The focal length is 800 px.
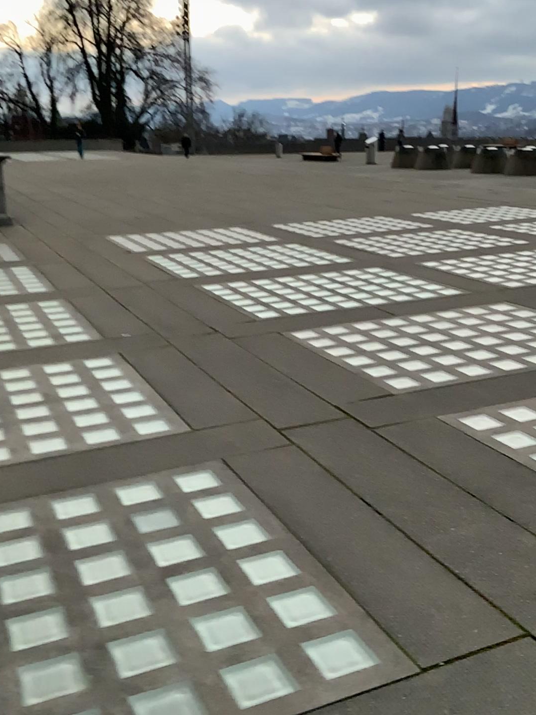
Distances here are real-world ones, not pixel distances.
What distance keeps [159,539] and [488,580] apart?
4.07 ft

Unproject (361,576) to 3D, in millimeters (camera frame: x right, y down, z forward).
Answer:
(330, 772, 2853)

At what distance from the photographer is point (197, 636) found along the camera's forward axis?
258 cm

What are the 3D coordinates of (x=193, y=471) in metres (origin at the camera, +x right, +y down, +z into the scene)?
(-0.35, 0.53, 3.75)

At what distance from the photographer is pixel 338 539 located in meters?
3.11

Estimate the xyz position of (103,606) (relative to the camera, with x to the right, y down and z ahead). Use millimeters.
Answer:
(-549, 831, 2722)

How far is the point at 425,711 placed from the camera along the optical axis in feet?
7.24

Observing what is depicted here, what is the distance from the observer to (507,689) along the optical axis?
2.28 meters

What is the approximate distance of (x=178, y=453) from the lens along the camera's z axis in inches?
156

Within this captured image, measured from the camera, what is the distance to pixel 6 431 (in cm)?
424

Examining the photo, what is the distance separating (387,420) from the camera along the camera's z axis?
14.3 ft

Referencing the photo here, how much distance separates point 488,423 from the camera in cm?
424

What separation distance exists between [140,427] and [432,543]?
1.84 m

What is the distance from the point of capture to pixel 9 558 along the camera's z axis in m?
3.01
